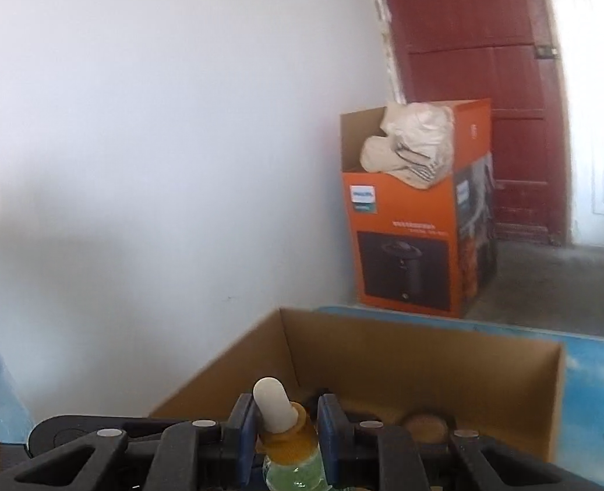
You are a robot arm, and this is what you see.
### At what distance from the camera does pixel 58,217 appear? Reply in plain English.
Looking through the camera, pixel 58,217 is about 0.810 metres away.

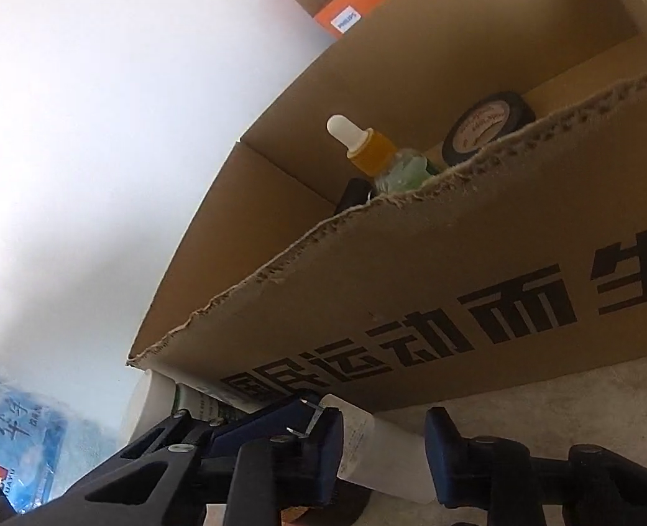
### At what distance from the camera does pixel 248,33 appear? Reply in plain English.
Looking through the camera, pixel 248,33 is about 1.214 metres away.

